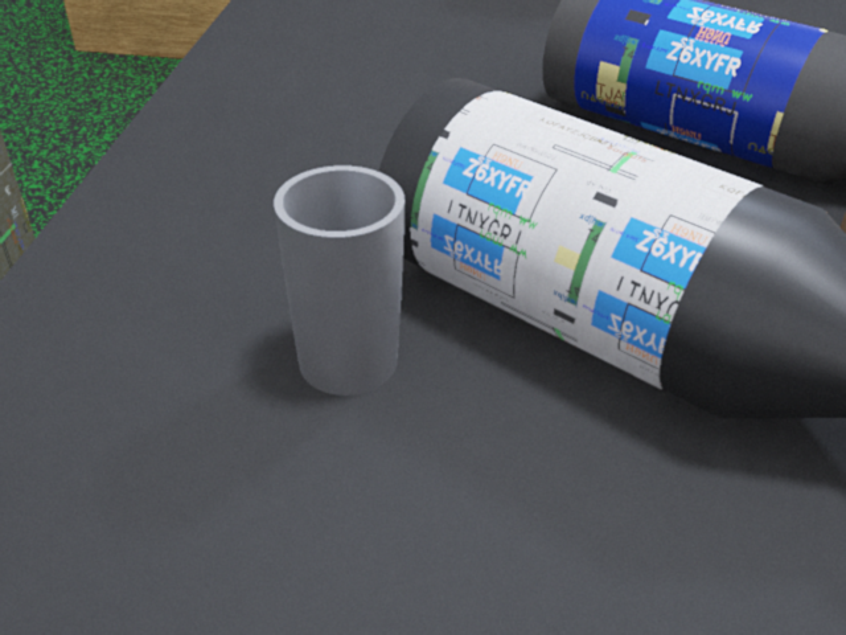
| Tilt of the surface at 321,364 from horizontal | 87 deg |
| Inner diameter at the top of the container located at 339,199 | 2.9 cm |
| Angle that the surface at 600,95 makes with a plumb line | 20 deg |
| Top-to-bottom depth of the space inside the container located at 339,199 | 5.0 cm |
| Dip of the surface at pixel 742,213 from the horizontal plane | 11 deg |
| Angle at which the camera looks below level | 40 deg |
